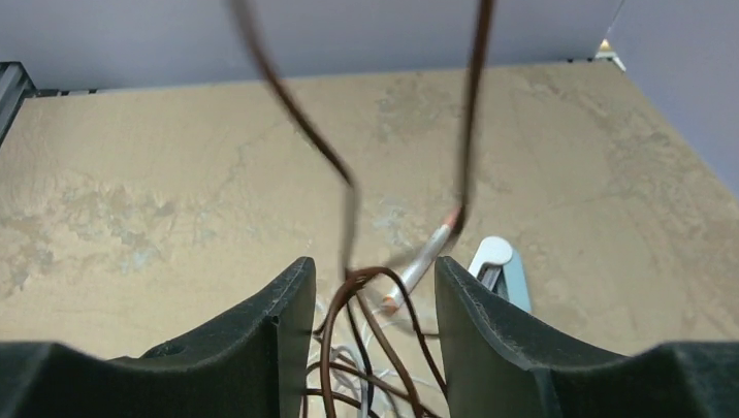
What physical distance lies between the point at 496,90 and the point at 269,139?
27.1cm

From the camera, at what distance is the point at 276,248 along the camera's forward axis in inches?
14.73

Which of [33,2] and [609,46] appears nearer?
[33,2]

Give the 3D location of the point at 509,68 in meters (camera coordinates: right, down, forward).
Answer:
(0.176, -0.176, 0.561)

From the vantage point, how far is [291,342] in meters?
0.105

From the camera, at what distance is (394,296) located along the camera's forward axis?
1.101 ft

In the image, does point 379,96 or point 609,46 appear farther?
point 609,46

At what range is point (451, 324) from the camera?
0.111 meters

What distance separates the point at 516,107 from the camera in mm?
510

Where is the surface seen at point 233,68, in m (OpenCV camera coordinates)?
(-0.167, -0.173, 0.558)

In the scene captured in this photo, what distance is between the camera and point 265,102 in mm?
500

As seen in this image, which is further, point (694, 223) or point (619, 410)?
point (694, 223)

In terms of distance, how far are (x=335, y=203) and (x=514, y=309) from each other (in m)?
0.318

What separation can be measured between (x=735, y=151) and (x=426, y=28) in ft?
1.182

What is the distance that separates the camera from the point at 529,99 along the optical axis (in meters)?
0.521

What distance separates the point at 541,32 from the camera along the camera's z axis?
594mm

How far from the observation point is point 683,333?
0.334m

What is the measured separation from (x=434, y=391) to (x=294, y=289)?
228 mm

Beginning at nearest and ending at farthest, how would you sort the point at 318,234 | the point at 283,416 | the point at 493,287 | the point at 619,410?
the point at 619,410, the point at 283,416, the point at 493,287, the point at 318,234

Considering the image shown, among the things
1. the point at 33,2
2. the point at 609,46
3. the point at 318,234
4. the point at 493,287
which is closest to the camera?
the point at 493,287

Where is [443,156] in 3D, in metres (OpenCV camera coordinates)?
(0.074, -0.053, 0.452)

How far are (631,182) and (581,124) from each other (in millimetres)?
92

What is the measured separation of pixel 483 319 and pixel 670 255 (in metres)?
0.379
